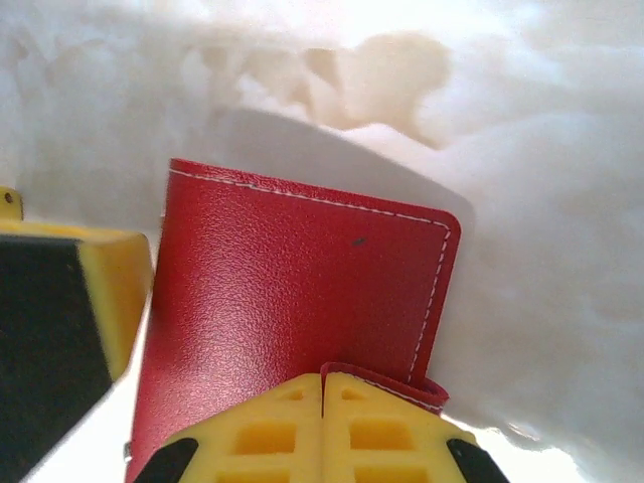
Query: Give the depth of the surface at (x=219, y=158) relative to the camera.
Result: 4.9 inches.
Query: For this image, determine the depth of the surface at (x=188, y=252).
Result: 4.2 inches.
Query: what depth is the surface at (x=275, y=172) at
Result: 4.7 inches.
